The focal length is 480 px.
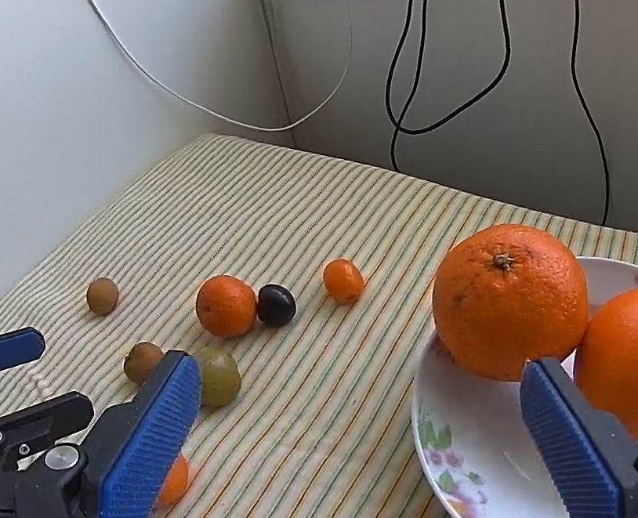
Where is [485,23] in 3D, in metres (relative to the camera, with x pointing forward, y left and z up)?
(0.390, -0.152, 0.217)

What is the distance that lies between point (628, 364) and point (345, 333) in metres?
0.166

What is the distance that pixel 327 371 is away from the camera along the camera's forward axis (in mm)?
272

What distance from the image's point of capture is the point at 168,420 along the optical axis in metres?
0.095

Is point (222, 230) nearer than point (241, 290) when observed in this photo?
No

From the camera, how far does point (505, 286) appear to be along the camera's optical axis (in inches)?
7.47

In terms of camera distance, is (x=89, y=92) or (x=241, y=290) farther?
(x=89, y=92)

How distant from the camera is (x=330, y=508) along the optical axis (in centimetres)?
21.0

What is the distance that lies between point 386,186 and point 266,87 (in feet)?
0.968

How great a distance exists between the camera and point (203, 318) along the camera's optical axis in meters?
0.295

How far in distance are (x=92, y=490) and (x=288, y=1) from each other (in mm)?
557

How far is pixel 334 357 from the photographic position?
279 millimetres

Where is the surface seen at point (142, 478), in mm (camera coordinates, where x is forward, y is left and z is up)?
(79, 34, -41)

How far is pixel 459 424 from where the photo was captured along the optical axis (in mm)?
210

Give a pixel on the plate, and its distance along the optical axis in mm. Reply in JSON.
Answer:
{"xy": [476, 490], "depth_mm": 182}

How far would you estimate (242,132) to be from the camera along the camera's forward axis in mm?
585

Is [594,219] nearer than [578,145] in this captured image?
No

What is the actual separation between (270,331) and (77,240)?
23.7 cm
